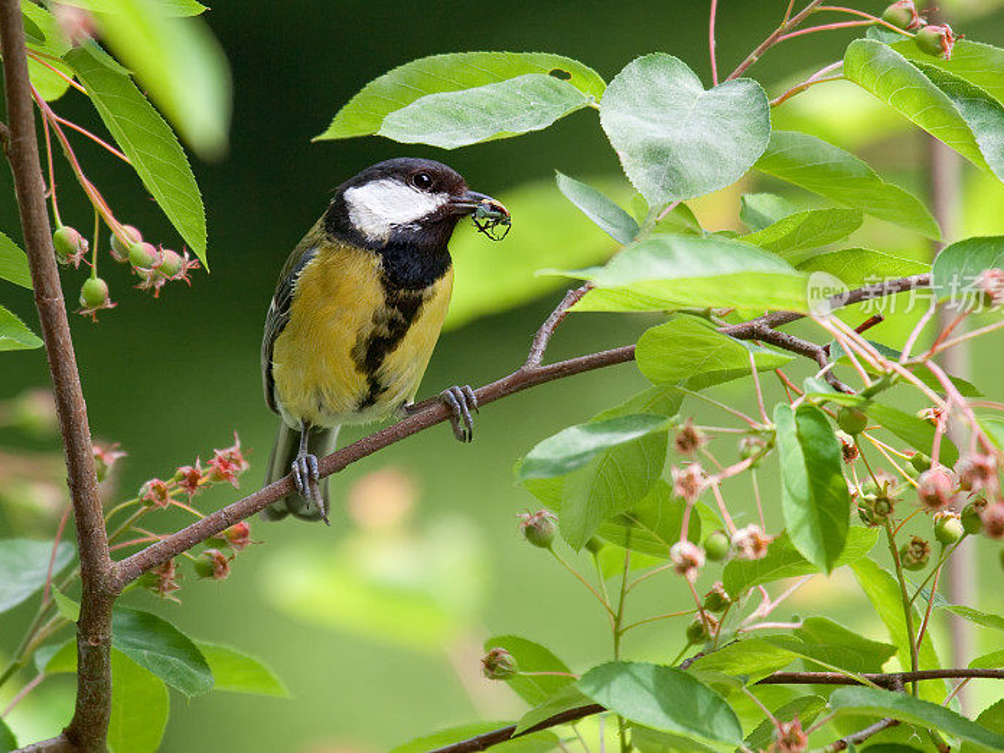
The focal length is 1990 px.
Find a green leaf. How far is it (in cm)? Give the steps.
Pixel: (450, 80)
Opposite edges: (318, 137), (589, 68)
Apparent size = √((589 - 318)² + (137 - 68)²) = 280 px
Real size ≈ 6.3 cm
Depth = focal length × real size / apparent size = 1990 × 6.3 / 280 = 44.8 cm
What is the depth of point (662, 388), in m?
0.41
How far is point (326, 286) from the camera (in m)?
0.67
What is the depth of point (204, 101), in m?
0.31
